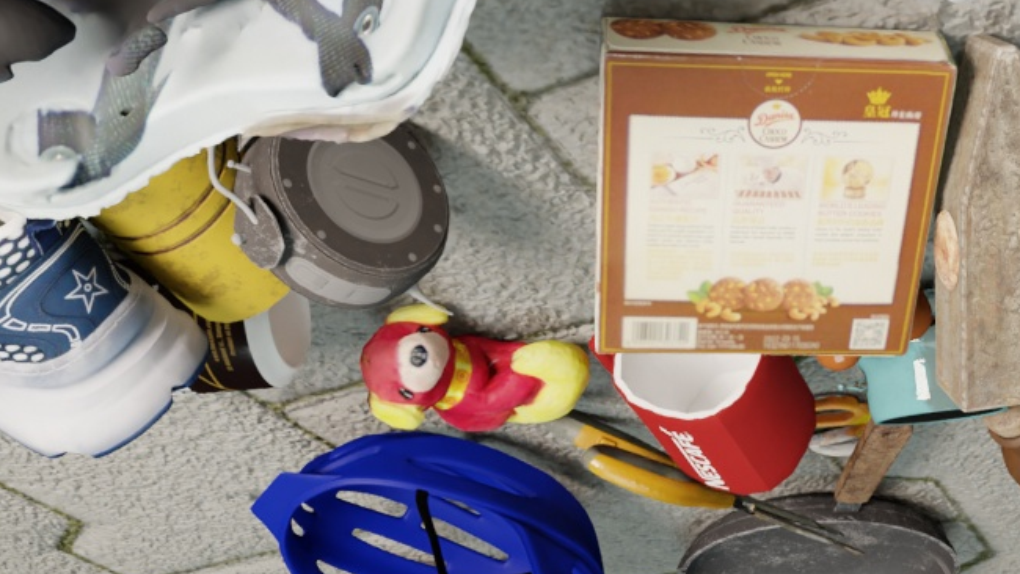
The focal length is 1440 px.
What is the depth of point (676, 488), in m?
0.876
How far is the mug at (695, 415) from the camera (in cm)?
79.4
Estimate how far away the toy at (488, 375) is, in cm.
80.4
